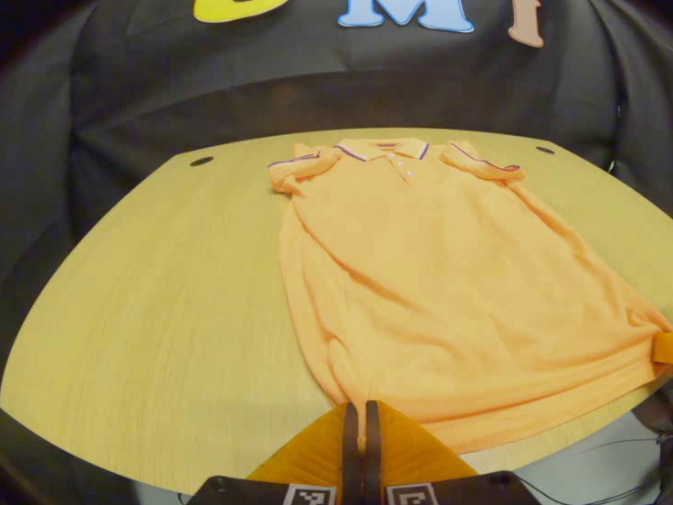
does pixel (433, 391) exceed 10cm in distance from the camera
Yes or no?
Yes.
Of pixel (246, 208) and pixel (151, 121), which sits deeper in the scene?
Pixel (151, 121).
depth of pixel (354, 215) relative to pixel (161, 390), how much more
16.8cm.
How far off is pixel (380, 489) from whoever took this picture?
6.1cm.
